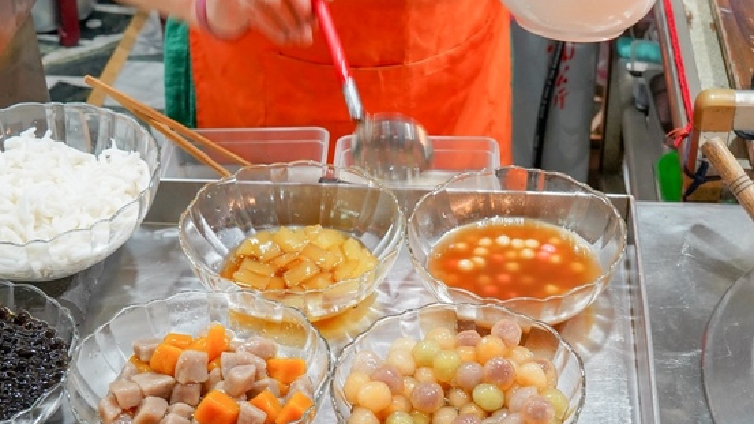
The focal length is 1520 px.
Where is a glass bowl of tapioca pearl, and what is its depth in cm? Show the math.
Location: (460, 397)
Edges: (334, 397), (582, 394)
Size in the image = √((582 − 334)² + (397 − 394)²) = 248 px
True size ≈ 19.6 cm
Depth = focal length × true size / size in the image = 1520 × 19.6 / 248 = 120.1 cm
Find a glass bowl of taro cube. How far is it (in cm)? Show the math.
Location: (198, 386)
Edges: (70, 400), (329, 368)
Size in the image = √((329 − 70)² + (400 − 368)²) = 261 px
True size ≈ 20.6 cm
Depth = focal length × true size / size in the image = 1520 × 20.6 / 261 = 120.0 cm
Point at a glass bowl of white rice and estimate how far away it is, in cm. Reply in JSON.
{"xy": [30, 190], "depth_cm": 135.4}
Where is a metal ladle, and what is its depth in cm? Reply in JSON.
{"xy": [378, 130], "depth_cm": 147.4}
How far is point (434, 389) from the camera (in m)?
1.197
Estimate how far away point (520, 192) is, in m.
1.430
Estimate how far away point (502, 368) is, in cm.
121.5
